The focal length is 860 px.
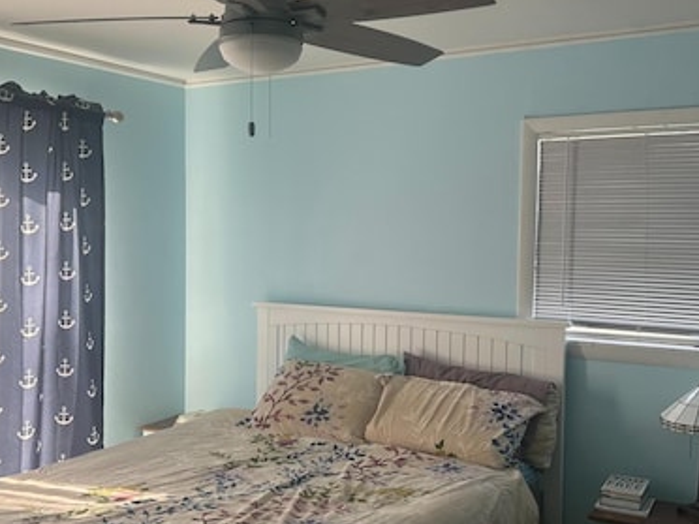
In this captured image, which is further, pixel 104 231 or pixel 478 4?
pixel 104 231

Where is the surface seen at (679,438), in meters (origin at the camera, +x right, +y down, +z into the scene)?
(1.33, 0.71, 3.49)

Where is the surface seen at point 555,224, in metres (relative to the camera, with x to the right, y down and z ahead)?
(0.90, -0.16, 3.79)

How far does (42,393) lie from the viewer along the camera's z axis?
12.6 feet

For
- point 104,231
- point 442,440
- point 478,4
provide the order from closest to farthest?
1. point 478,4
2. point 442,440
3. point 104,231

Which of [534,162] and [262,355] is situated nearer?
[534,162]

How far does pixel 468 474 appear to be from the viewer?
126 inches

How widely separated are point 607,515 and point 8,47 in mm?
3208

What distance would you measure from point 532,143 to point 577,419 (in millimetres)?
1214

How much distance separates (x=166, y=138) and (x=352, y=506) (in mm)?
2666

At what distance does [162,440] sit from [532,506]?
60.3 inches

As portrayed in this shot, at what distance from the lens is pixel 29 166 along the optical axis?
3782mm

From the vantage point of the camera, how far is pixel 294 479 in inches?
119

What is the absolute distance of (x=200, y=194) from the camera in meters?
4.82

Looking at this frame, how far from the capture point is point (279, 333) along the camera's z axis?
4460 millimetres

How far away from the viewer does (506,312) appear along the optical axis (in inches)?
153

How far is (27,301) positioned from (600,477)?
8.62ft

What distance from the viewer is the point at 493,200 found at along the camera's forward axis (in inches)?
154

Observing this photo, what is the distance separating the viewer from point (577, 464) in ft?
12.1

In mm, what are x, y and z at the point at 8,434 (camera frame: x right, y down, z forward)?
(-1509, 765, 3703)

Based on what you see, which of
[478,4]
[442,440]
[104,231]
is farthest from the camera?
[104,231]

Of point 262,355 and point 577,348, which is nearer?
point 577,348

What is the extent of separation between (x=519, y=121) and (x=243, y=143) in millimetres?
1557
